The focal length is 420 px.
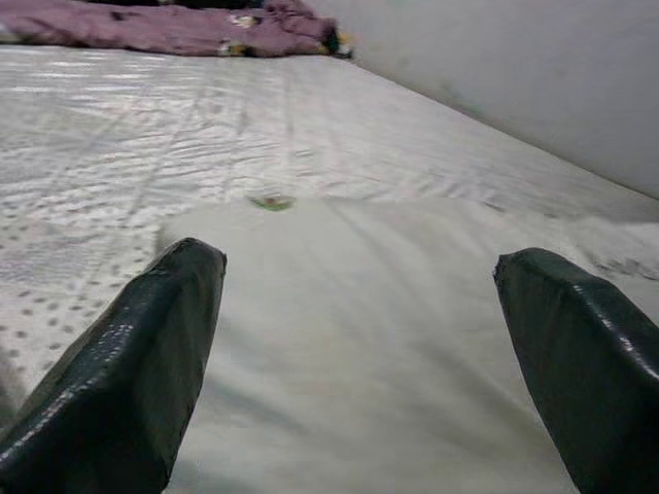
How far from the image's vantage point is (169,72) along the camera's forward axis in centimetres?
94.5

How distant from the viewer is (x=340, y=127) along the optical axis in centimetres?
94.2

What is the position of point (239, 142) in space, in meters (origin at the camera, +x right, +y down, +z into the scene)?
(-0.157, -0.173, 0.733)

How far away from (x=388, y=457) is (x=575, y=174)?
46.39 inches

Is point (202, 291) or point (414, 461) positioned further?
point (414, 461)

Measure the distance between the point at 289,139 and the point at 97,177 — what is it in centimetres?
36.8

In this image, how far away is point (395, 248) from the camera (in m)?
0.280

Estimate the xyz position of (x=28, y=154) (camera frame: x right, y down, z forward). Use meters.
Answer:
(-0.386, -0.111, 0.537)

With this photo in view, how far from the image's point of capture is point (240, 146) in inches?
28.42

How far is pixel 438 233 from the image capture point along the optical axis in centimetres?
31.0

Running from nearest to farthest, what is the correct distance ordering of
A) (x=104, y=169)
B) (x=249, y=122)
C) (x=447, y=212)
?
(x=447, y=212)
(x=104, y=169)
(x=249, y=122)

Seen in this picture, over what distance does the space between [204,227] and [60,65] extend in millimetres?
747

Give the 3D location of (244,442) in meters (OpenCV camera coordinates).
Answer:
(-0.036, 0.084, 0.176)

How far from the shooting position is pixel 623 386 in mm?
61

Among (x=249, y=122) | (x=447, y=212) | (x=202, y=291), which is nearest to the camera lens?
(x=202, y=291)

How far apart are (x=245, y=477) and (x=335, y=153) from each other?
0.691 metres

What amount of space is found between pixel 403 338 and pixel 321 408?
5.9cm

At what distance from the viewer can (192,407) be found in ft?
0.268

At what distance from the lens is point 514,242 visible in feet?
1.049

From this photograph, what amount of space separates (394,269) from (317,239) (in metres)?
0.057

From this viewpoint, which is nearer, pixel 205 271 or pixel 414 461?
pixel 205 271

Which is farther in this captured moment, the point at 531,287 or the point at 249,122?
the point at 249,122

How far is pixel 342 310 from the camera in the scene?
228 mm
